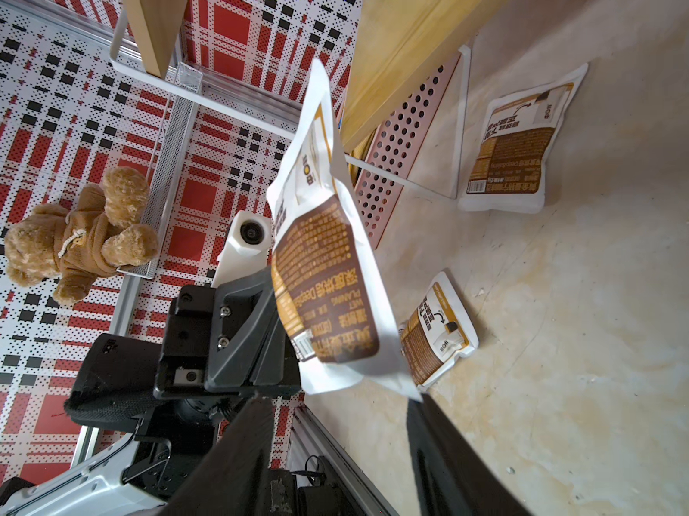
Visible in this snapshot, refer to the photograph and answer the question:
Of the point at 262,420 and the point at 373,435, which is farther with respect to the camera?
the point at 373,435

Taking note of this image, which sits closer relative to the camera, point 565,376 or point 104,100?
point 565,376

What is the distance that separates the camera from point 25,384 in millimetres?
541

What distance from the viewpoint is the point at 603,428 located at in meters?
0.20

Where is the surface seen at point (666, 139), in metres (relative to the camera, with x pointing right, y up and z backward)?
(0.213, 0.073, -0.197)

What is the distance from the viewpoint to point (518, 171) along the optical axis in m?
0.27

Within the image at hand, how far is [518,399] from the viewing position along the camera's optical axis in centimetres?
25.0

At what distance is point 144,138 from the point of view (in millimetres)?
677

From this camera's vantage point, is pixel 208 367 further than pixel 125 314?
No

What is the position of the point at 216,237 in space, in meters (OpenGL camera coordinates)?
(-0.324, 0.049, -0.719)

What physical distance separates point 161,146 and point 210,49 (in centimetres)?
24.5

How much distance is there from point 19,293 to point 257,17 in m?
0.70

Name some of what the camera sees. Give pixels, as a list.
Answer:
- held brown pouch (323, 268)

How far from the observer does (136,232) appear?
47.1 cm

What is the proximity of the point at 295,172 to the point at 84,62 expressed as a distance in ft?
2.84

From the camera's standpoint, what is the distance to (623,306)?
0.20 m

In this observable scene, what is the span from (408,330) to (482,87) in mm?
297

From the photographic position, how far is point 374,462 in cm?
40.4
